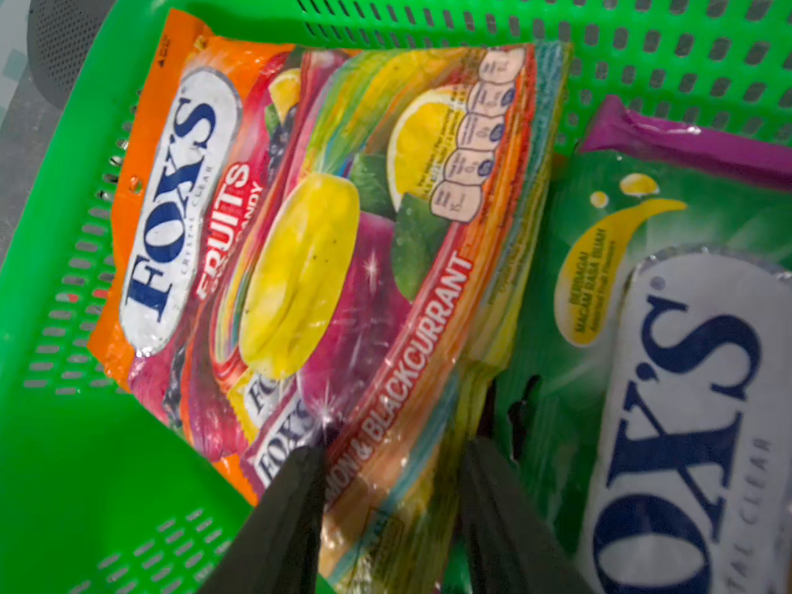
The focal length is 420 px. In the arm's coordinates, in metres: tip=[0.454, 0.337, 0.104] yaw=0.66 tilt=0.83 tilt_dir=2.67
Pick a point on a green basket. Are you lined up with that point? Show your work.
Green basket: pixel (786, 13)
Spot straight below the gripper: (394, 478)
Gap right in the picture ≈ 0.088 m
Gap up in the picture ≈ 0.090 m
Picture right, in the arm's axes = (cos(yaw), sin(yaw)) = (cos(0.66), sin(0.66)) = (0.790, 0.613)
Picture up, in the arm's axes = (-sin(yaw), cos(yaw)) = (-0.613, 0.790)
Move = gap right * picture right + gap up * picture up = 0.088 * (0.790, 0.613) + 0.090 * (-0.613, 0.790) = (0.014, 0.125) m
New position = tip + move = (0.454, 0.337) + (0.014, 0.125) = (0.468, 0.462) m
Distance to move = sqrt(0.014^2 + 0.125^2) = 0.126 m
Lined up (within 0.02 m)? 0.126 >= 0.02, so no
